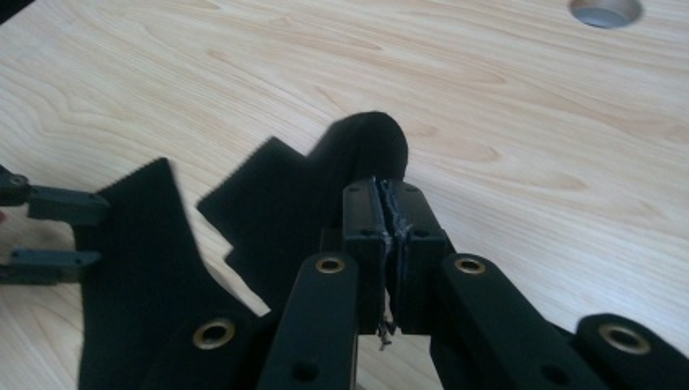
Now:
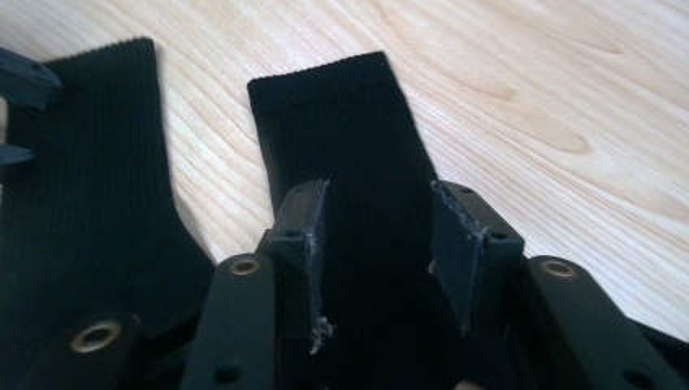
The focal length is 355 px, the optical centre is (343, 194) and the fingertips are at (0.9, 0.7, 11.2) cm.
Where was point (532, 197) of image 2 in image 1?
[464, 200]
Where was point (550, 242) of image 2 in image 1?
[485, 229]
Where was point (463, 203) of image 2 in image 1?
[402, 202]
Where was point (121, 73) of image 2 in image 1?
[149, 188]
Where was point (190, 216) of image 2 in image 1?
[222, 278]
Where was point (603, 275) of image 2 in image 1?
[530, 243]
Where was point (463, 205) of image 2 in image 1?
[401, 203]
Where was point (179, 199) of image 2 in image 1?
[210, 266]
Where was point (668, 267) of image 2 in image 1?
[574, 225]
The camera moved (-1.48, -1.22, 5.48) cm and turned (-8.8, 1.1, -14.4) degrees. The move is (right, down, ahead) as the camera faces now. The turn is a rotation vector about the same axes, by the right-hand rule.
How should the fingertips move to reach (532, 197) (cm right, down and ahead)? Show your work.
Same point in image 1: (464, 200)
Lens distortion: small
With the camera's turn undone = (464, 200) rotated by (8.8, -1.1, 14.4) degrees = (458, 175)
Parallax in x = 458 - 532 = -74 px
Pixels from centre = 458 - 343 = 115 px
Depth = (focal length · move right - pixels from centre · move ahead) / parallax = (355 · (-1.48) - 115 · 5.48) / (-74) = (-525.4 - 630.2) / (-74) = -1155.6 / (-74) = 15.6 cm
Right of the camera = (x - centre x) · depth / focal length = (532 - 343) · 15.6 / 355 = 8.3 cm
Down from the camera = (y - centre y) · depth / focal length = (197 - 194) · 15.6 / 355 = 0.1 cm
Offset = (right, down, depth) - fingertips = (8.3, 0.1, 15.6) - (0.9, 0.7, 11.2) = (7.4, -0.6, 4.4) cm
Would the fingertips close on that exact spot? no
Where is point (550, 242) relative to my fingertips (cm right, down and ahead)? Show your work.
Same point in image 1: (485, 229)
Lens distortion: small
With the camera's turn undone = (485, 229) rotated by (8.8, -1.1, 14.4) degrees = (470, 208)
Parallax in x = 470 - 550 = -80 px
Pixels from centre = 470 - 343 = 127 px
Depth = (focal length · move right - pixels from centre · move ahead) / parallax = (355 · (-1.48) - 127 · 5.48) / (-80) = (-525.4 - 695.96) / (-80) = -1221.36 / (-80) = 15.3 cm
Right of the camera = (x - centre x) · depth / focal length = (550 - 343) · 15.3 / 355 = 8.9 cm
Down from the camera = (y - centre y) · depth / focal length = (242 - 194) · 15.3 / 355 = 2.1 cm
Offset = (right, down, depth) - fingertips = (8.9, 2.1, 15.3) - (0.9, 0.7, 11.2) = (8.0, 1.4, 4.1) cm
Would the fingertips close on that exact spot? no
